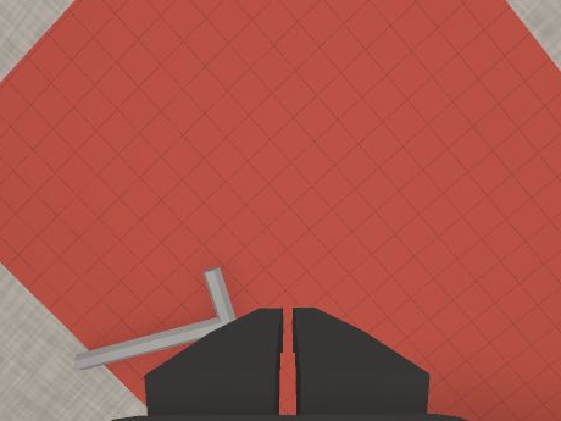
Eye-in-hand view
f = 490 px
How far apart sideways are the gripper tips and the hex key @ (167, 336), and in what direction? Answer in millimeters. That's 53 mm to the left.
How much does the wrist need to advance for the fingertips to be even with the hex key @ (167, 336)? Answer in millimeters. 49 mm along the approach axis.
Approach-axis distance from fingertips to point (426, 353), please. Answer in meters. Approx. 0.048 m.
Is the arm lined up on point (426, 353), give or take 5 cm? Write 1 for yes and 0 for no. 0
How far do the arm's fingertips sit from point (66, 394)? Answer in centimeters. About 13.2 cm from point (66, 394).
